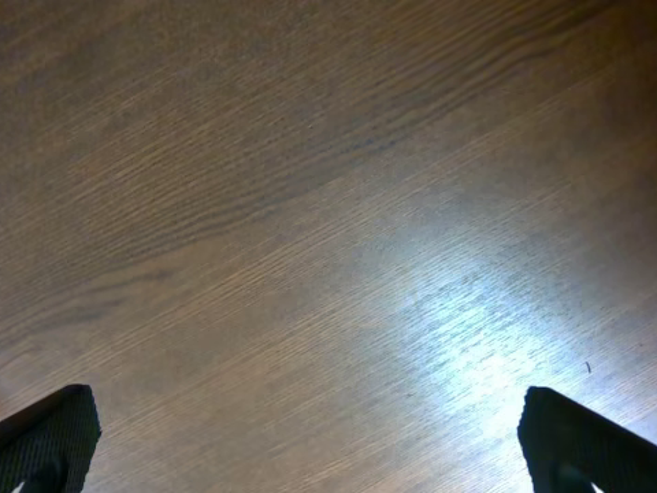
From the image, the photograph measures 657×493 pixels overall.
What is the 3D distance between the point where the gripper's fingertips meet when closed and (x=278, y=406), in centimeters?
22.1

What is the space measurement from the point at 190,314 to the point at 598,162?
0.280m

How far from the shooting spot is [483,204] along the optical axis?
0.950 feet

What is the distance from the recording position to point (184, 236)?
0.863ft

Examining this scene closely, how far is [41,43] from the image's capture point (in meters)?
0.225

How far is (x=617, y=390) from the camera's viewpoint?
34.4 centimetres

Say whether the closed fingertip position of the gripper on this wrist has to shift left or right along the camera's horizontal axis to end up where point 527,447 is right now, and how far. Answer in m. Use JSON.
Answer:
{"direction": "right", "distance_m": 0.047}

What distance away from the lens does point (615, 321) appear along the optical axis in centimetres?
32.8

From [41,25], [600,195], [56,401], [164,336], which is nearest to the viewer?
[56,401]

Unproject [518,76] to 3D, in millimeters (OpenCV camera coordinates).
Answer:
(114, -103, 273)

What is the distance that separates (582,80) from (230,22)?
0.706ft

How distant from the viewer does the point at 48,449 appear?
0.075m

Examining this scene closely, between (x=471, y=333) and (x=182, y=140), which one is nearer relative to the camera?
(x=182, y=140)

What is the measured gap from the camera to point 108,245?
0.257 m

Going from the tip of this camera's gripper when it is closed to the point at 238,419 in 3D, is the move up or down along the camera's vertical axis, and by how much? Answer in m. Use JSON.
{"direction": "down", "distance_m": 0.083}

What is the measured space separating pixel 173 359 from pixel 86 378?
56mm

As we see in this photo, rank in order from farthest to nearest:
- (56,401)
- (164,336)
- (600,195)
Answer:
(600,195) > (164,336) > (56,401)

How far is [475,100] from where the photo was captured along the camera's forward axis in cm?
27.2

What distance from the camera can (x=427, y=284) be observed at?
0.296m

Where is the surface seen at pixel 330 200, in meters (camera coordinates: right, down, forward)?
(0.001, -0.028, 0.272)

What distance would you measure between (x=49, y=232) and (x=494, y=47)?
0.283m

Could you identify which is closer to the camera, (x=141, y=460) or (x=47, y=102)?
(x=47, y=102)

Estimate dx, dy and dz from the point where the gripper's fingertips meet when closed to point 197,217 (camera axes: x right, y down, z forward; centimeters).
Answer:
(-7.3, -5.2, 16.7)

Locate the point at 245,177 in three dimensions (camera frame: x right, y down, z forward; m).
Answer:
(-0.049, -0.041, 0.260)

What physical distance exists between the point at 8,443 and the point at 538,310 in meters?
0.317

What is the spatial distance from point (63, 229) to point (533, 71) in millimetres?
296

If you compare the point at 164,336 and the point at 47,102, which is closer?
the point at 47,102
